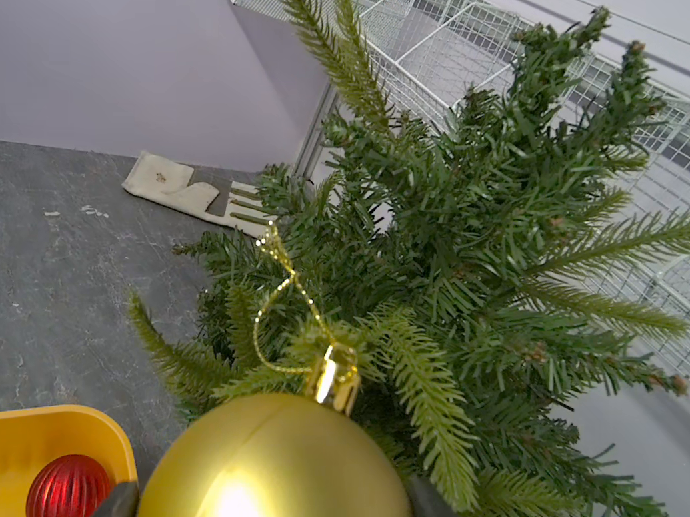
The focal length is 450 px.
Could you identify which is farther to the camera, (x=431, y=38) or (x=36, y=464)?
(x=431, y=38)

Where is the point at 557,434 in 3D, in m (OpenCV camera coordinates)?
(0.101, 0.081, 0.243)

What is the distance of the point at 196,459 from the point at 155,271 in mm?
526

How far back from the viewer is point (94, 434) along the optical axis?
324 mm

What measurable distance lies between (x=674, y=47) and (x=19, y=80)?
79.5cm

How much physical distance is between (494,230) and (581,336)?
5.3cm

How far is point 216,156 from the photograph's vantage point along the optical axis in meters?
0.837

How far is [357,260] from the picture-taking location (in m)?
0.225

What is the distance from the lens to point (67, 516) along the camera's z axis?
0.925 ft

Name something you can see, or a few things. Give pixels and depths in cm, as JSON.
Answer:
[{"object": "ribbed red ornament", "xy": [70, 500], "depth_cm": 28.5}]

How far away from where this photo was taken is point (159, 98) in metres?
0.720

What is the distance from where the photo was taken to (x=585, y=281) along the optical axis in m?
0.247

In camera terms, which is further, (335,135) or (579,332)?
(579,332)

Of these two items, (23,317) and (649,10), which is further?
(649,10)

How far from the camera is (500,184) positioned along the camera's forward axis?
0.697 feet

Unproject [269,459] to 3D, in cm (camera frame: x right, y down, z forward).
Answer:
(-1.3, 3.2, 7.6)

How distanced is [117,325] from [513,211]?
42.7cm

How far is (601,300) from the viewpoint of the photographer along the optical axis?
24.8cm
